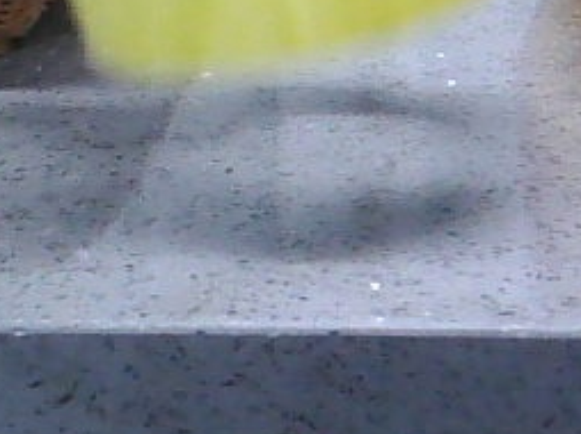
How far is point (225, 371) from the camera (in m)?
0.26
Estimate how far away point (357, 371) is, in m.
0.26
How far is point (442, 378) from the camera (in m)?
0.26
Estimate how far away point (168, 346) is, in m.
0.25
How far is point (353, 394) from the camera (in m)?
0.26
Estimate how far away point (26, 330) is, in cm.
25.3
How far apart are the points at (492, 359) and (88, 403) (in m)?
0.09
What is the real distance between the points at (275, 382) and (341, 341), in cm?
1.9
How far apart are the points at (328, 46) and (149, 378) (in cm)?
8.6
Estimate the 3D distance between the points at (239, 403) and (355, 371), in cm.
2.8
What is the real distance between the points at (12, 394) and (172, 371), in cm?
3.8
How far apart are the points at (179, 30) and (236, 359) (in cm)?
7.5
